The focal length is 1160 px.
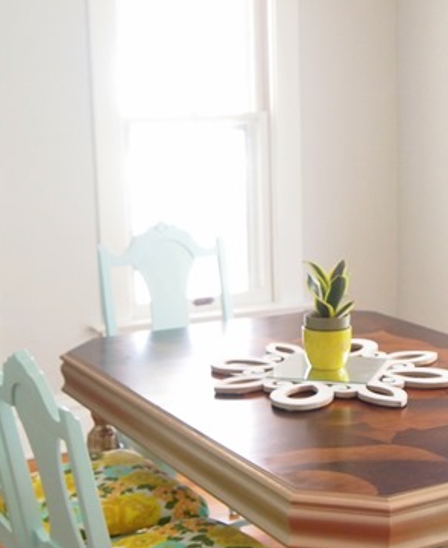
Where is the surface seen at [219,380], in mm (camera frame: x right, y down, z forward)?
(-11, 264, 2882)

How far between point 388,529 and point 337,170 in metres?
3.24

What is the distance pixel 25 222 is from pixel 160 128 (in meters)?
0.70

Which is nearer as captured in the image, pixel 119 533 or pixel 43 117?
pixel 119 533

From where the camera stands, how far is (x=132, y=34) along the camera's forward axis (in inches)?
186

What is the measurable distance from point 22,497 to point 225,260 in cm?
164

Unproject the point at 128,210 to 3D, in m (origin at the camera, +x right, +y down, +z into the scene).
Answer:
(-0.38, -0.25, 4.71)

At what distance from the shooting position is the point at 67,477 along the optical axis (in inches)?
122

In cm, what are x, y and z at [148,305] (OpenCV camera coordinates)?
(-31, 13, 487)

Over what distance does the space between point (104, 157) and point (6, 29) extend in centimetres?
58

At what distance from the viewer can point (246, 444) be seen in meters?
2.36

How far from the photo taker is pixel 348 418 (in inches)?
99.7

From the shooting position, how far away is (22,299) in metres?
4.53

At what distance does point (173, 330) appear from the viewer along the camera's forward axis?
3521mm

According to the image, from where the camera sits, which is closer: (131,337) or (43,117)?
(131,337)

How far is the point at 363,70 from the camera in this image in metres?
5.12

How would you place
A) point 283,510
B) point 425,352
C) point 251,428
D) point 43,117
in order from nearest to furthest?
point 283,510 → point 251,428 → point 425,352 → point 43,117

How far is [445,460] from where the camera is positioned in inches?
87.3

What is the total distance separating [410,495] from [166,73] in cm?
307

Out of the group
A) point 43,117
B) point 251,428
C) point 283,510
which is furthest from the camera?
point 43,117

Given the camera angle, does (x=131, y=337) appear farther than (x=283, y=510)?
Yes

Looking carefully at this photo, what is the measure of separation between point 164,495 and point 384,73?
9.50 ft

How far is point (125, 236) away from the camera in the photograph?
4.69 m
